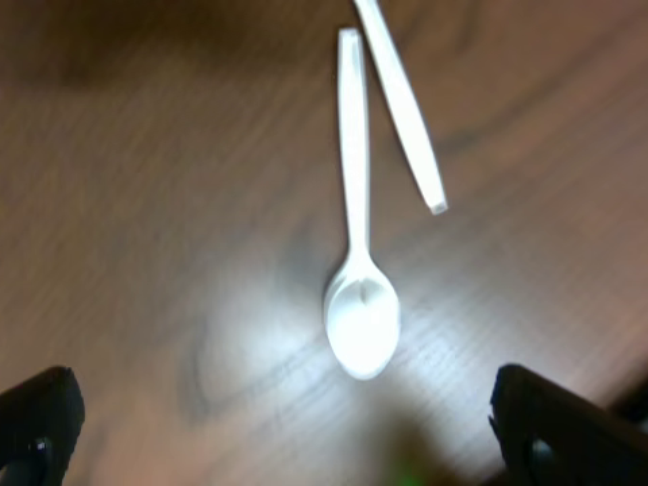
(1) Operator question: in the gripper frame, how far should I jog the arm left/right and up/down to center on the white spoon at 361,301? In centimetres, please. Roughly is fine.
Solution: 4 centimetres right / 5 centimetres down
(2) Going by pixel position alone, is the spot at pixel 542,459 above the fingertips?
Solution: no
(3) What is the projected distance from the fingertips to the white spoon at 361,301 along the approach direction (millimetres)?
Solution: ~118 millimetres
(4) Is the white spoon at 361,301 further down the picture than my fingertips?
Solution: no
